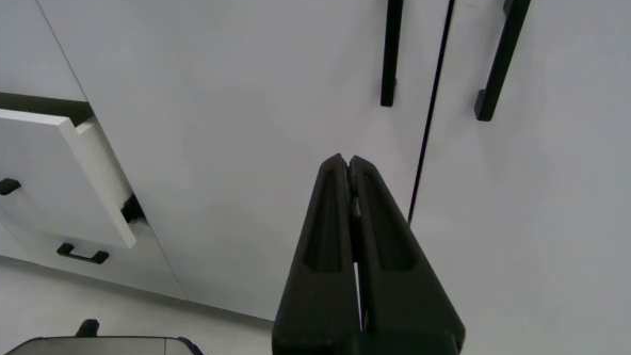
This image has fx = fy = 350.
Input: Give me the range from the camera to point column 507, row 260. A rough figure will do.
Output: 36 centimetres
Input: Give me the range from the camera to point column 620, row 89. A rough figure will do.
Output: 23 centimetres
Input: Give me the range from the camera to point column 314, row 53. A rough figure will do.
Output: 28 centimetres
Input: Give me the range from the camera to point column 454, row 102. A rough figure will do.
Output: 27 centimetres
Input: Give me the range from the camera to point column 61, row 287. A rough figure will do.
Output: 84 centimetres
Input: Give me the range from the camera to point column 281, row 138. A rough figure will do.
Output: 36 centimetres
